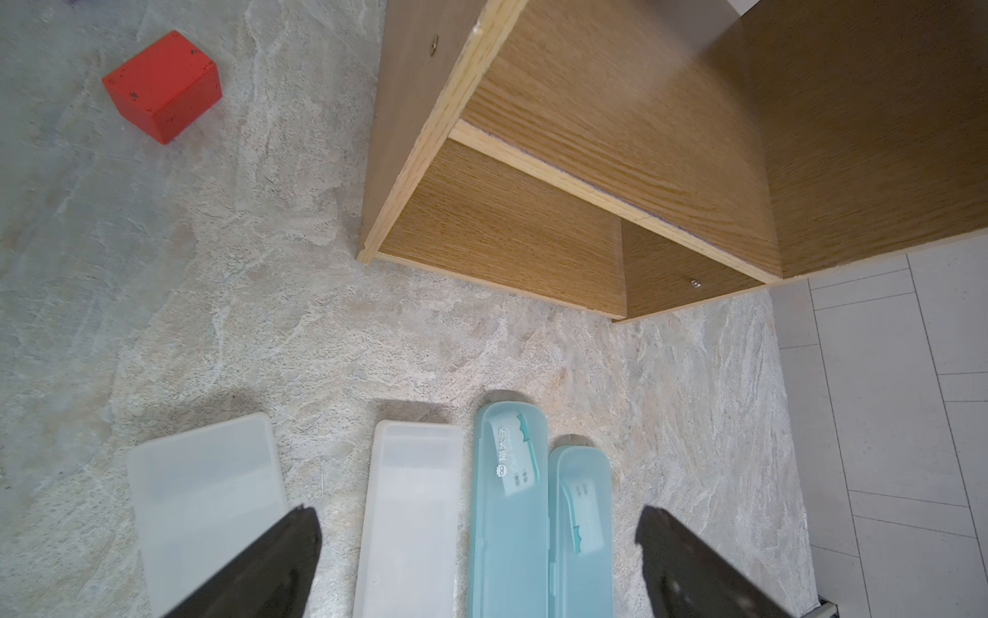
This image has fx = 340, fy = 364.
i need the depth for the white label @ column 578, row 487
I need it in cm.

Roughly 33.8 centimeters

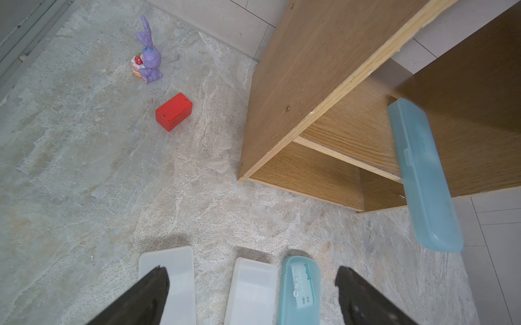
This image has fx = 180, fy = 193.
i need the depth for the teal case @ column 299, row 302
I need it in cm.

Roughly 29.9 centimeters

